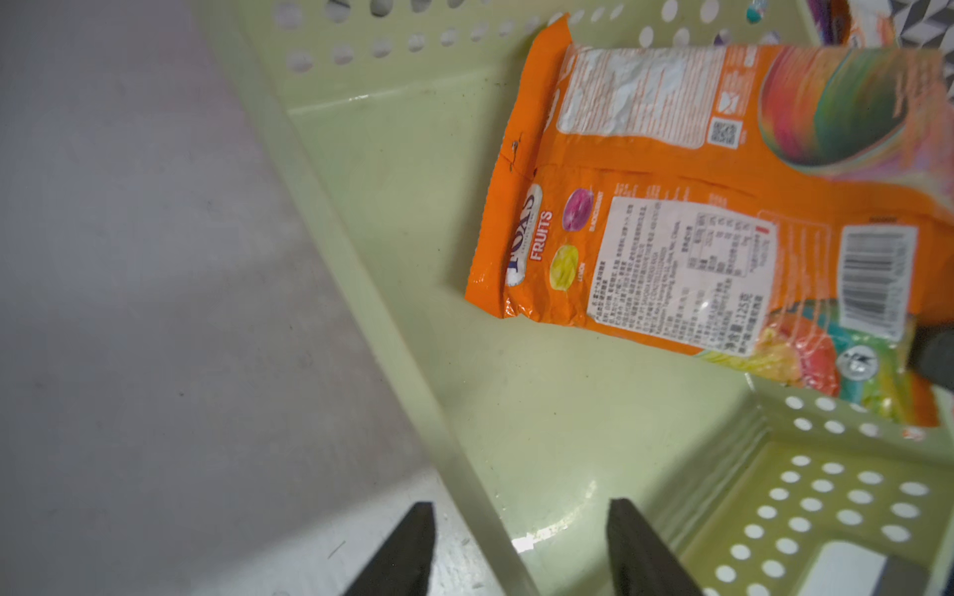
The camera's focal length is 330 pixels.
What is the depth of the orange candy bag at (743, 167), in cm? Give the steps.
Physical size: about 12.1 cm
Edges: (702, 357), (770, 45)
Size in pixels = sqrt((770 - 702)^2 + (357 - 45)^2) = 319 px
Depth = focal length * physical size / size in pixels = 330 * 12.1 / 319 = 12.5 cm
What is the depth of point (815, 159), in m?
0.123
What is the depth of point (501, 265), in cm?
15.8
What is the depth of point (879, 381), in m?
0.109
